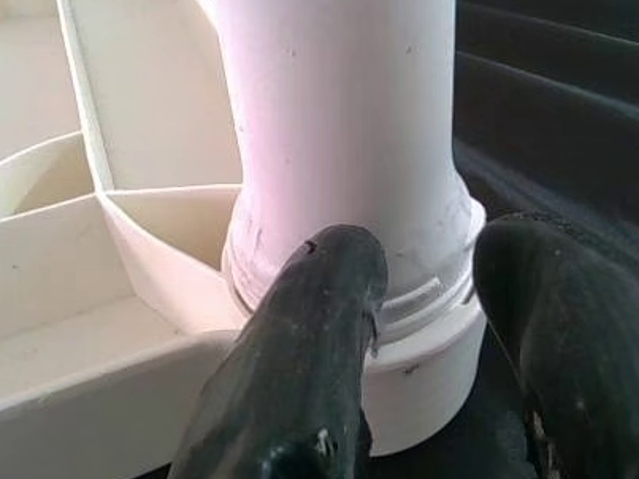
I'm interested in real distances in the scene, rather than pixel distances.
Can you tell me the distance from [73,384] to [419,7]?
0.269ft

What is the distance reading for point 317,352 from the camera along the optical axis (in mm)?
67

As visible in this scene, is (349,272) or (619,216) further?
(619,216)

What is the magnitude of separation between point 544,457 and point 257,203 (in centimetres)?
6.5

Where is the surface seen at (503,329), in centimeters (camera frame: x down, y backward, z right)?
(1.2, -8.6, 2.5)

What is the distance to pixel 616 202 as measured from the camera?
207mm

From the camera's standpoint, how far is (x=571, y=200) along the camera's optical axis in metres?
0.210

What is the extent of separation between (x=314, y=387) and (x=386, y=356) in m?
0.051

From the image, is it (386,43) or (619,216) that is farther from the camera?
(619,216)

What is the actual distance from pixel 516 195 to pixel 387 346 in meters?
0.121

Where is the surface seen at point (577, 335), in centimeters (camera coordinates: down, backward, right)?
(1.0, -6.4, 2.6)

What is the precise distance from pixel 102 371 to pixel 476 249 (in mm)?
66

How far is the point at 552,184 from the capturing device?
0.217 metres

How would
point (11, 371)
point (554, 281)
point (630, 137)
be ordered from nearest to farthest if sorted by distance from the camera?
point (554, 281) < point (11, 371) < point (630, 137)

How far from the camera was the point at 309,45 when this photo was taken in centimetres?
8.8

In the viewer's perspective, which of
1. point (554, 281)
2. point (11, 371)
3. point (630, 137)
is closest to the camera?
point (554, 281)

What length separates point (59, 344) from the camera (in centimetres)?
15.7

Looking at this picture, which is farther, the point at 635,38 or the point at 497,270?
the point at 635,38

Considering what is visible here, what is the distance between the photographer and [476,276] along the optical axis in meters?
0.093

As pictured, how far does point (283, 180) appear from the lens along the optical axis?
10.5cm

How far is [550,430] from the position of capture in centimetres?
6.5

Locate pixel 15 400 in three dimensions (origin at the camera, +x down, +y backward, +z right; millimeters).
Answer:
(26, -111, -49)
